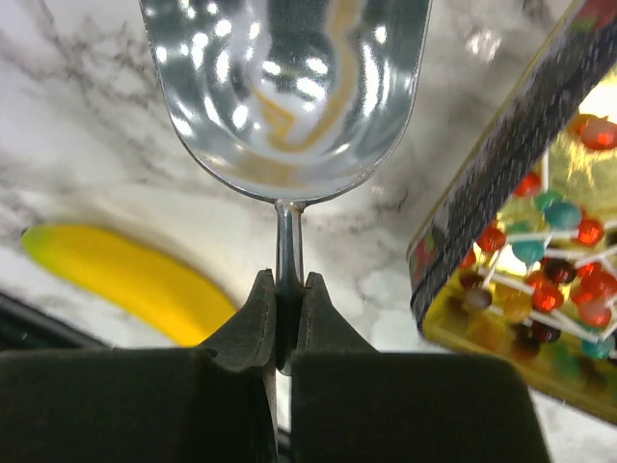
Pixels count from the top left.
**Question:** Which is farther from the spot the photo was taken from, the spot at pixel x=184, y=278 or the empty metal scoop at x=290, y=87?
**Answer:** the spot at pixel x=184, y=278

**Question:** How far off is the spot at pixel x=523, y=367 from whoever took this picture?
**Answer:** 17.8 centimeters

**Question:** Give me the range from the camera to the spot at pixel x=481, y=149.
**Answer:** 16.4 centimeters

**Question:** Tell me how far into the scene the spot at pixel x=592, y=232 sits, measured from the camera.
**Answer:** 16.4 centimeters

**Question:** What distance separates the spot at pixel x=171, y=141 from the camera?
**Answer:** 19.5 centimeters

